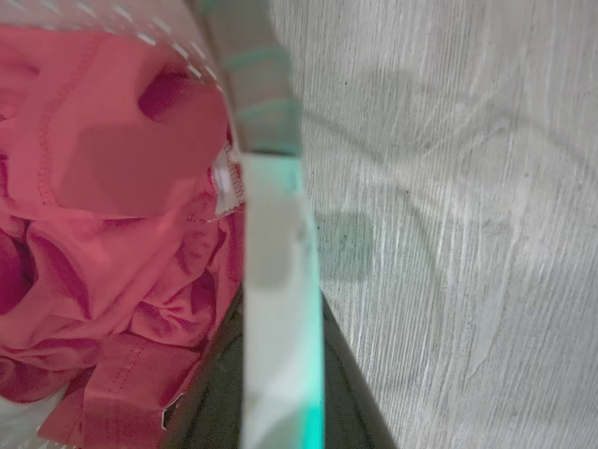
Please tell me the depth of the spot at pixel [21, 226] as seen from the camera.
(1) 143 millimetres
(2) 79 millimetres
1
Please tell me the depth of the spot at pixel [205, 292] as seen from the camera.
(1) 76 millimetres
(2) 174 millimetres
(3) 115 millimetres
2
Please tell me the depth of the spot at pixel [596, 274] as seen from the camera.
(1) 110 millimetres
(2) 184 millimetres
2
